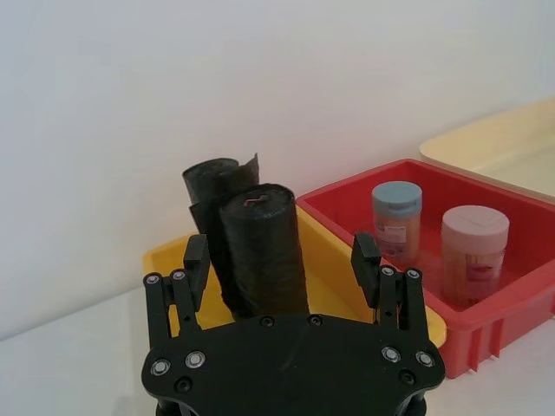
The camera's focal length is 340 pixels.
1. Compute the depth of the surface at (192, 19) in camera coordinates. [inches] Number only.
14
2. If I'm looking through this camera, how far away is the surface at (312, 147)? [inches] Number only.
19
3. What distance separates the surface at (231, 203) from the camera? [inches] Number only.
8
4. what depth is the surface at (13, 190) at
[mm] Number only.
349
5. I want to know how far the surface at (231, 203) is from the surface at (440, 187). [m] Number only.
0.30
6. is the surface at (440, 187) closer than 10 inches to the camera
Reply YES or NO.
NO
